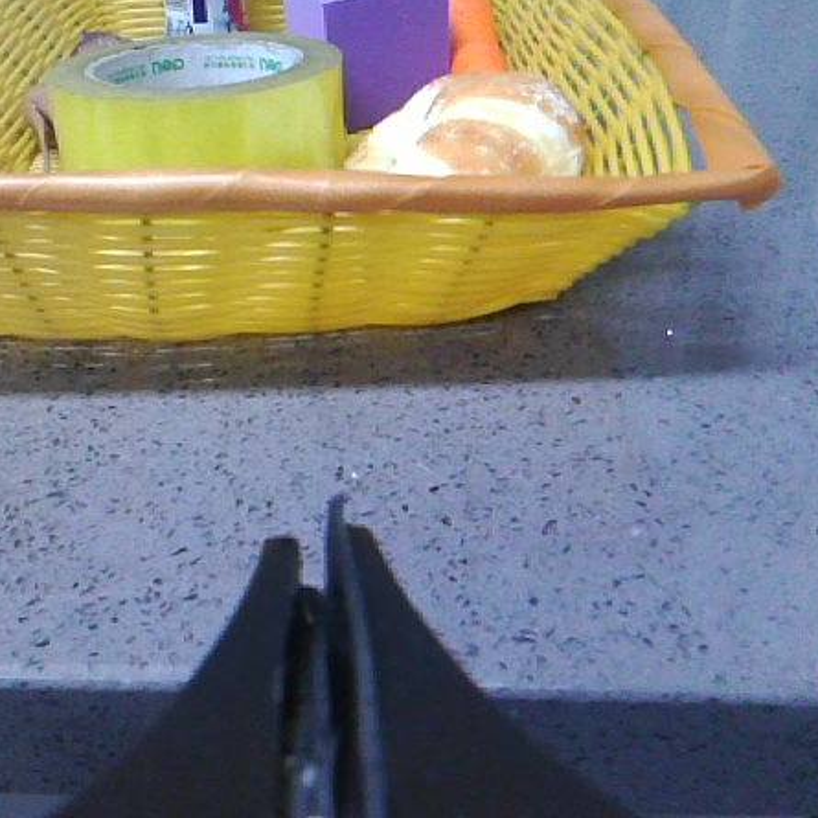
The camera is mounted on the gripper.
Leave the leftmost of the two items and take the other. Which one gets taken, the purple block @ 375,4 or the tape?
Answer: the purple block
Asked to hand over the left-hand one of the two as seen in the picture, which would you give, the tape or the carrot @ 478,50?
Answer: the tape
